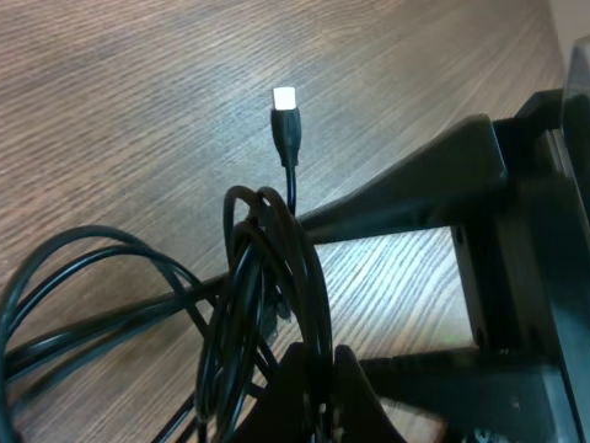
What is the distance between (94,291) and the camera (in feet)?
0.625

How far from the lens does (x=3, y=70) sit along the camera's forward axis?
17.4 centimetres

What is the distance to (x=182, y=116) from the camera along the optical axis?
0.222 meters

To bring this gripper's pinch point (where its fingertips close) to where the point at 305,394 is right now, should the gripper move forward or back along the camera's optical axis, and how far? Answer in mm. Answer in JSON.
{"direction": "back", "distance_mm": 24}

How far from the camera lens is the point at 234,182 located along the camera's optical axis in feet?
0.785

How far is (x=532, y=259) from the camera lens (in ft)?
0.327

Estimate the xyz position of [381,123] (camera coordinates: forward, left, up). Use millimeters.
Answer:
(329, -73, 82)

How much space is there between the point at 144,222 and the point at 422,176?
0.146m

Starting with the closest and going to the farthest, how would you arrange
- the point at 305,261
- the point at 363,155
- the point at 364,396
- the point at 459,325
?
the point at 364,396, the point at 305,261, the point at 363,155, the point at 459,325

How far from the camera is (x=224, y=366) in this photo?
129 mm

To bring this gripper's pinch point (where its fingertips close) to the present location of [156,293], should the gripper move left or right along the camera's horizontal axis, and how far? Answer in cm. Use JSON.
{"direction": "left", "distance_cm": 7.6}

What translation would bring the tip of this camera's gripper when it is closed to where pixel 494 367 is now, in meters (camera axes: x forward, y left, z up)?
(0.004, -0.046, -0.003)

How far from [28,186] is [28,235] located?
0.021 metres

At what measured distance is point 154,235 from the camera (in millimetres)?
209

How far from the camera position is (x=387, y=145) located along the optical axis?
333 millimetres

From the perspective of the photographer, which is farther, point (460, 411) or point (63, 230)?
point (63, 230)

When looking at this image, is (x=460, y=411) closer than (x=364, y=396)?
No

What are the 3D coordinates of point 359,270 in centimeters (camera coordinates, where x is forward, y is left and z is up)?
(30.4, -5.0, -3.7)

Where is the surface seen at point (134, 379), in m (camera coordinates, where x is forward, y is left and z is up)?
(0.200, 0.078, -0.077)

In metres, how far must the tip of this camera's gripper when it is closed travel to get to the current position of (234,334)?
0.037

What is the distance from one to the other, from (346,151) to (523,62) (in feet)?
1.320

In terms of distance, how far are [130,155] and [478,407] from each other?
184 mm

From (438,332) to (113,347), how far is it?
0.288 meters

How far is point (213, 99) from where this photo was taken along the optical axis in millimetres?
234

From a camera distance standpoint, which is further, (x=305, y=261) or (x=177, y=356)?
(x=177, y=356)

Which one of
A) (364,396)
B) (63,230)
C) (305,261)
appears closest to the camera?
(364,396)
